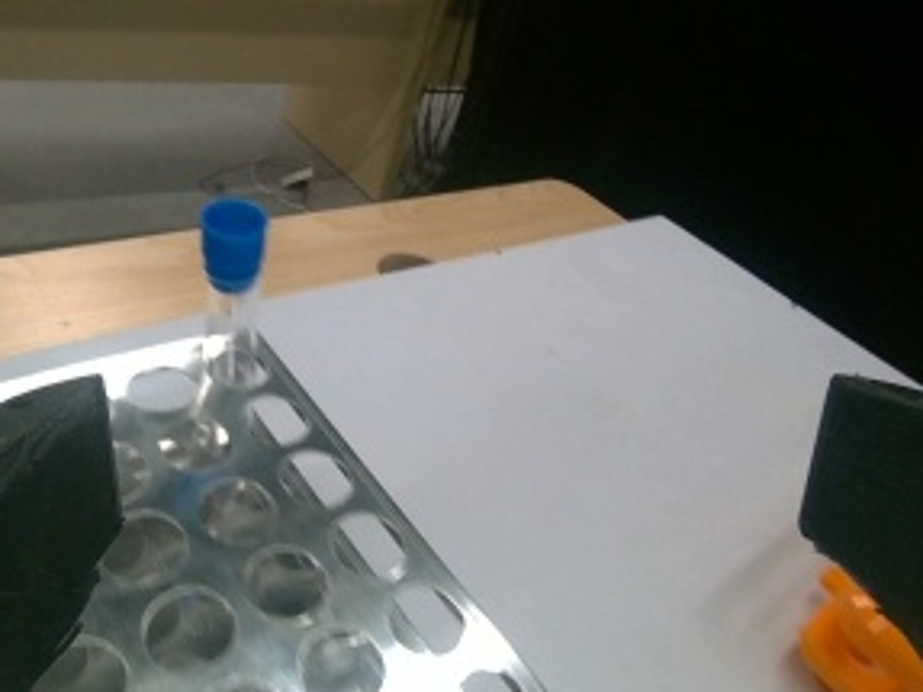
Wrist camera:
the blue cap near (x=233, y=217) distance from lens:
17.4 cm
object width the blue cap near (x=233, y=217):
1.4 cm
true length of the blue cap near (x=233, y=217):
2.3 cm
